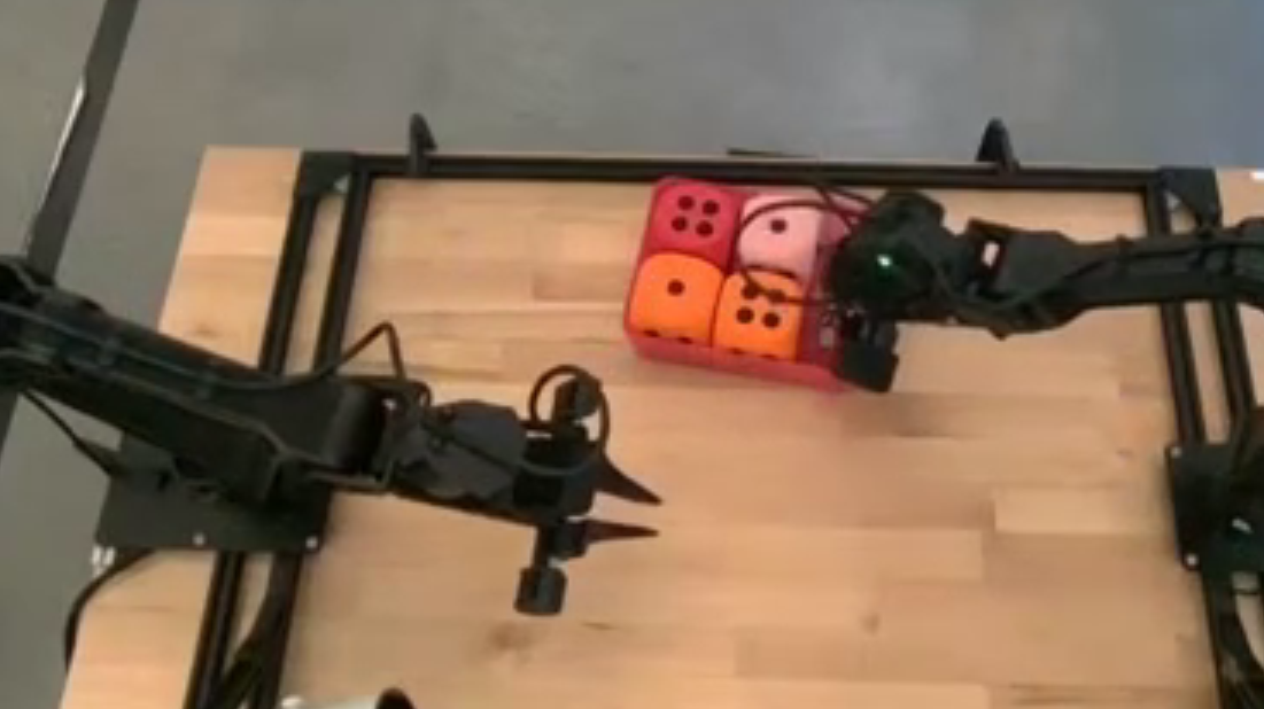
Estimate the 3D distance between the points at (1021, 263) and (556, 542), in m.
0.410
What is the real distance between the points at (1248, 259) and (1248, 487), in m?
0.293
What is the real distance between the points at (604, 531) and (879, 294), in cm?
32.0
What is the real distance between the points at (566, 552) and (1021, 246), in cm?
41.9
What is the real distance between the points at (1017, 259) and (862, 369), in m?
0.194
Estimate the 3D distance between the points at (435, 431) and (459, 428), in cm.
1.5
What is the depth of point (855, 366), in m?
0.985
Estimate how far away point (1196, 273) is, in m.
0.736
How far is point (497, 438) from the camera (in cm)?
71.8
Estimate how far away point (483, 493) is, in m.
0.783
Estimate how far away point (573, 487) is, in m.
0.754
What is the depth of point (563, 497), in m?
0.747
